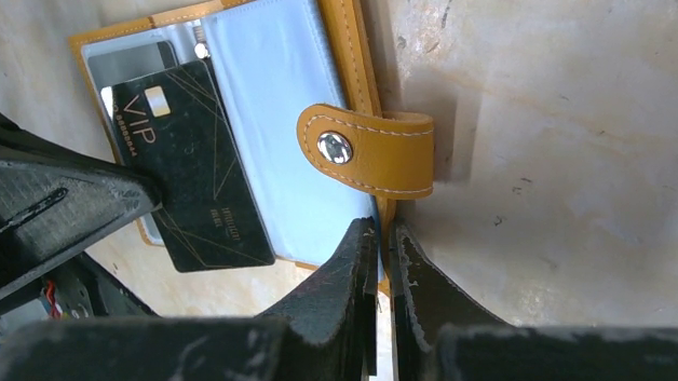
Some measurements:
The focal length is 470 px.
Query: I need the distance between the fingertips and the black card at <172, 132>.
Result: Something like 9.7cm.
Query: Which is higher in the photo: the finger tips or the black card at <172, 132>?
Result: The black card at <172, 132> is higher in the photo.
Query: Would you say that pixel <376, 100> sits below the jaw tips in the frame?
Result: No.
